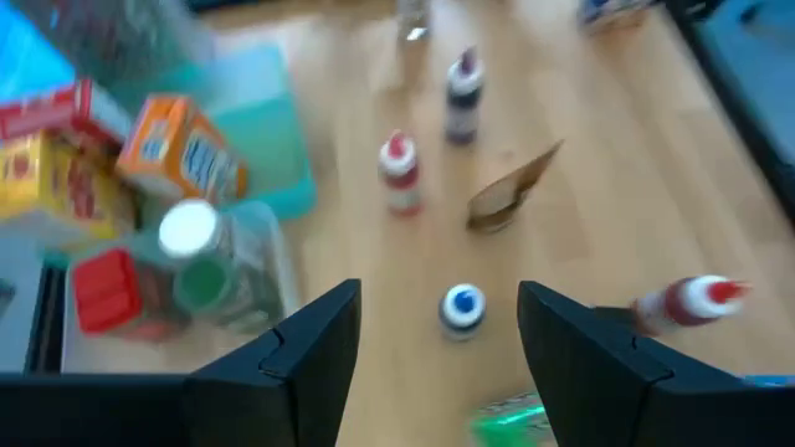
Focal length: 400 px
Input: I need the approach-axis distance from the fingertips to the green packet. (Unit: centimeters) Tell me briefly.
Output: Looks like 7.8cm.
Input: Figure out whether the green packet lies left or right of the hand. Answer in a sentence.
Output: I'd say right.
